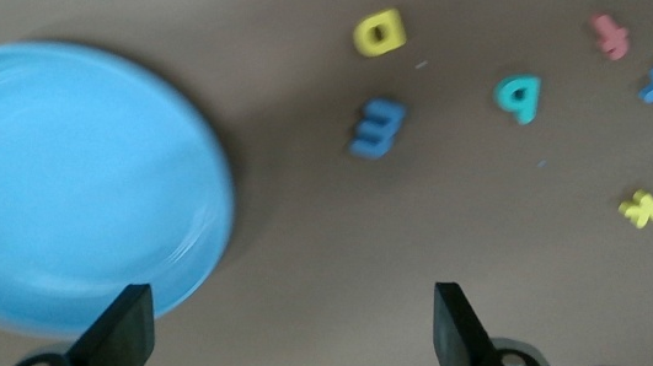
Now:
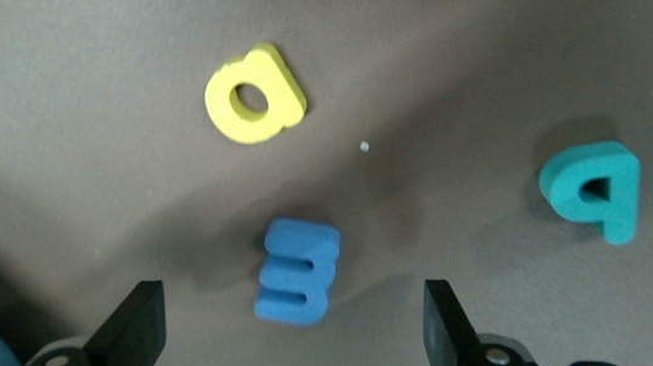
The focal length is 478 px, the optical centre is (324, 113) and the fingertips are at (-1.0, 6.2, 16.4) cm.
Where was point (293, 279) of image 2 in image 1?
[374, 130]
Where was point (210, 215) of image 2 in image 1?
[338, 93]
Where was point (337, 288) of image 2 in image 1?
[398, 136]
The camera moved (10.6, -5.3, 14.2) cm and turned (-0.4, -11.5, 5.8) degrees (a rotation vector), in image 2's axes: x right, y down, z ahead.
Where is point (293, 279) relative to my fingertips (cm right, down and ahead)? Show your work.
Same point in image 1: (374, 130)
Lens distortion: small
Corrected for the turn = (374, 130) rotated by (0.4, 11.5, -5.8) degrees = (476, 117)
Parallax in x = 476 - 293 = 183 px
Pixels from centre = 476 - 324 = 152 px
Depth = (focal length × move right - pixels from centre × move ahead) / parallax = (478 × 10.6 - 152 × 14.2) / 183 = (5066.8 - 2158.4) / 183 = 2908.4 / 183 = 15.9 cm
Right of the camera = (x - centre x) × depth / focal length = (293 - 324) × 15.9 / 478 = -1.0 cm
Down from the camera = (y - centre y) × depth / focal length = (279 - 113) × 15.9 / 478 = 5.5 cm
Offset = (right, down, depth) - fingertips = (-1.0, 5.5, 15.9) - (-1.0, 6.2, 16.4) = (0.0, -0.7, -0.5) cm
Between the fingers? yes
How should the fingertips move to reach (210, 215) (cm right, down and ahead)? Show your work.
Same point in image 1: (338, 93)
Lens distortion: small
Corrected for the turn = (338, 93) rotated by (0.4, 11.5, -5.8) degrees = (433, 83)
Parallax in x = 433 - 210 = 223 px
Pixels from centre = 433 - 324 = 109 px
Depth = (focal length × move right - pixels from centre × move ahead) / parallax = (478 × 10.6 - 109 × 14.2) / 223 = (5066.8 - 1547.8) / 223 = 3519 / 223 = 15.8 cm
Right of the camera = (x - centre x) × depth / focal length = (210 - 324) × 15.8 / 478 = -3.8 cm
Down from the camera = (y - centre y) × depth / focal length = (215 - 113) × 15.8 / 478 = 3.4 cm
Offset = (right, down, depth) - fingertips = (-3.8, 3.4, 15.8) - (-1.0, 6.2, 16.4) = (-2.8, -2.8, -0.6) cm
Between the fingers? no
